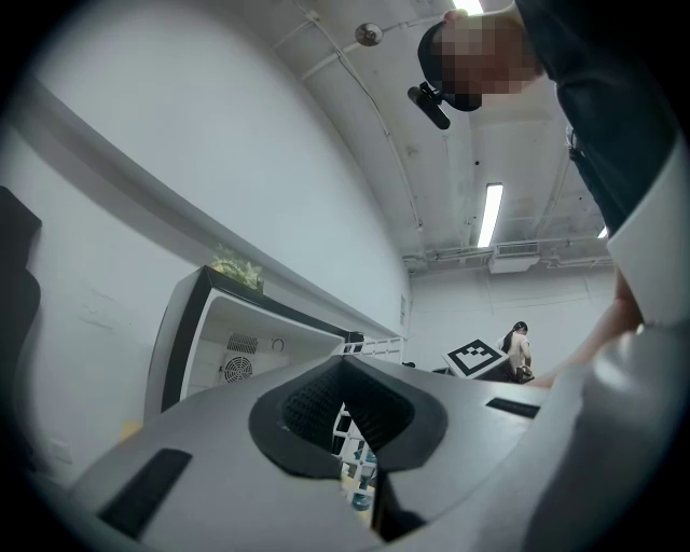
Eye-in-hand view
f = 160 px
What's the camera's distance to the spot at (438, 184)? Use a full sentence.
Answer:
The spot at (438, 184) is at a depth of 1.89 metres.
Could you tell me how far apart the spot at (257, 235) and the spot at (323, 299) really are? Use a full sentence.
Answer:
The Euclidean distance from the spot at (257, 235) to the spot at (323, 299) measures 0.67 metres.
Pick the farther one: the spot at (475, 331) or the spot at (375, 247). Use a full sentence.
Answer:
Checking the spot at (475, 331) against the spot at (375, 247), the farther from the camera turns out to be the spot at (475, 331).
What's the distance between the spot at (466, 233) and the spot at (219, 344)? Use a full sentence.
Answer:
The segment joining the spot at (466, 233) and the spot at (219, 344) has a length of 3.35 metres.
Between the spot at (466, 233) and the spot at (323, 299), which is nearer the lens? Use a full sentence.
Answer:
Looking at the spot at (323, 299) and the spot at (466, 233), the camera sits closer to the spot at (323, 299).
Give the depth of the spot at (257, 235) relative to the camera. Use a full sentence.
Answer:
The spot at (257, 235) has a depth from the camera of 0.65 metres.
